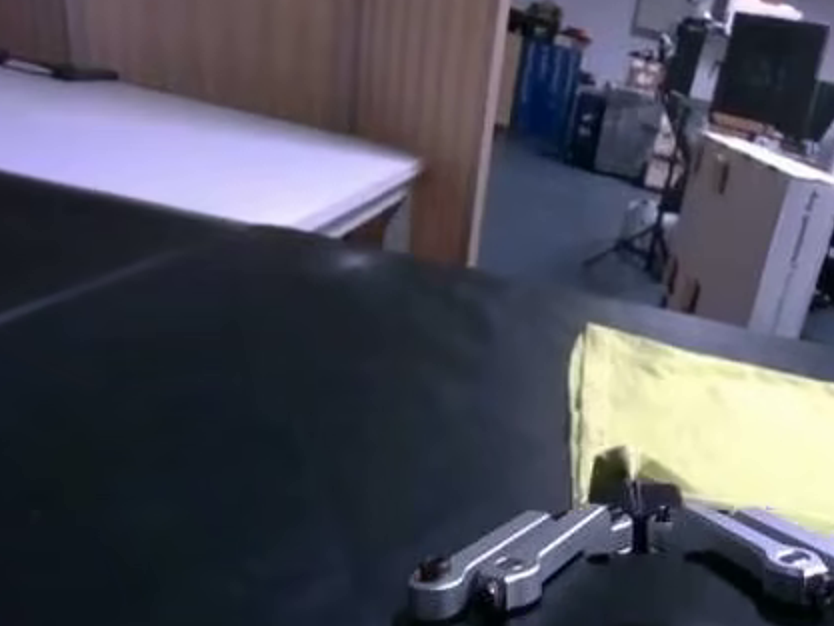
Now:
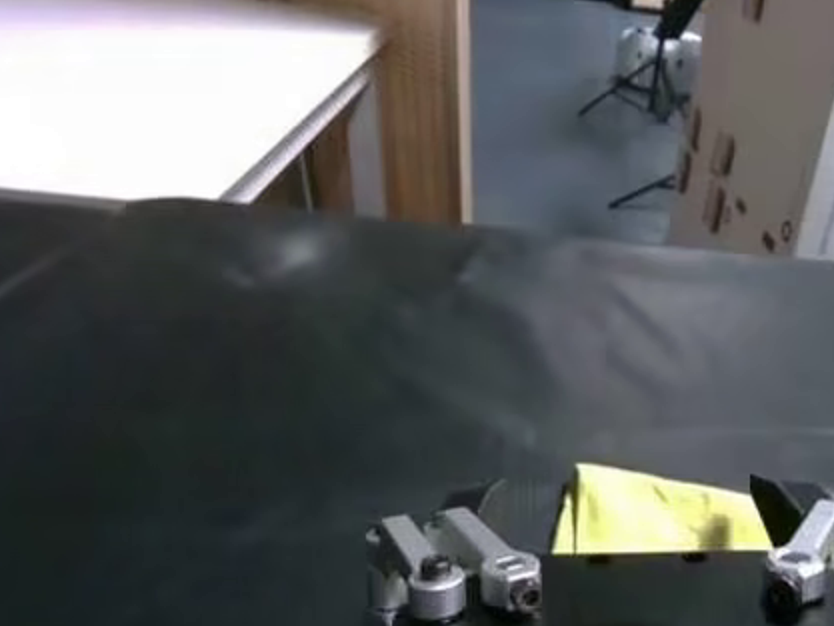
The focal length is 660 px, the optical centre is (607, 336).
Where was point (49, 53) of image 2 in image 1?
[191, 145]
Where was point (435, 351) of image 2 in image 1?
[429, 315]
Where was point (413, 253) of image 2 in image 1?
[424, 273]
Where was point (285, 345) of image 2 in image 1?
[341, 298]
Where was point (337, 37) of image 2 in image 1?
[387, 159]
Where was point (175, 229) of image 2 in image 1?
[278, 241]
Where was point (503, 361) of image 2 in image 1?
[469, 325]
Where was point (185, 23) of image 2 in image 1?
[282, 139]
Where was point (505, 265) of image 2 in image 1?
[482, 287]
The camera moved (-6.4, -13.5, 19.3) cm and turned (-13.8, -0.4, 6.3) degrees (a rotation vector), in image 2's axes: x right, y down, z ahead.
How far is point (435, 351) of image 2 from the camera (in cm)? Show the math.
Same point in image 1: (429, 315)
Lens distortion: small
Corrected for the turn = (429, 315) rotated by (13.8, 0.4, -6.3) degrees = (418, 172)
Shift in y = 172 − 351 = -179 px
Pixels from centre = 172 − 336 = -164 px
Depth = (focal length × move down − pixels from centre × move ahead) / shift = (660 × (-13.5) − (-164) × 19.3) / (-179) = (-8910 − (-3165.2)) / (-179) = -5744.8 / (-179) = 32.1 cm
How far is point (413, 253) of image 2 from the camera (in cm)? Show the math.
Same point in image 1: (424, 273)
Lens distortion: small
Corrected for the turn = (424, 273) rotated by (13.8, 0.4, -6.3) degrees = (405, 128)
Shift in y = 128 − 253 = -125 px
Pixels from centre = 128 − 336 = -208 px
Depth = (focal length × move down − pixels from centre × move ahead) / shift = (660 × (-13.5) − (-208) × 19.3) / (-125) = (-8910 − (-4014.4)) / (-125) = -4895.6 / (-125) = 39.2 cm
